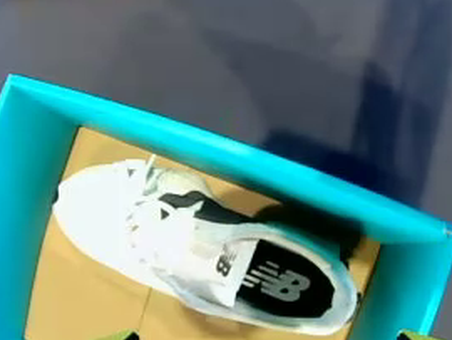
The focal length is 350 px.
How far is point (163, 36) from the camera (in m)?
0.37
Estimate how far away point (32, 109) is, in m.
0.26
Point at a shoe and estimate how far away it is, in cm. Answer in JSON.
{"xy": [148, 220], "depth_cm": 27.1}
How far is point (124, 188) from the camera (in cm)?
27.9
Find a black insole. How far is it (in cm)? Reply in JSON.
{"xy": [285, 285], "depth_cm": 30.5}
